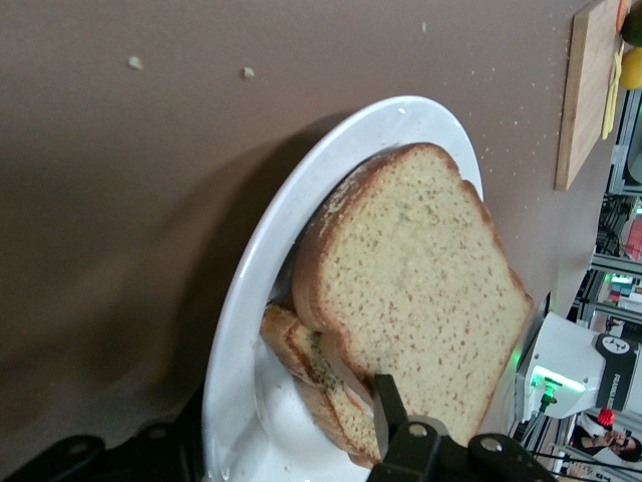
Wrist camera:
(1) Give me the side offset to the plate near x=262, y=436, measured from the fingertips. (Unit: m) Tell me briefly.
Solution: The left/right gap between the gripper fingers and the plate near x=262, y=436 measures 0.015 m left.
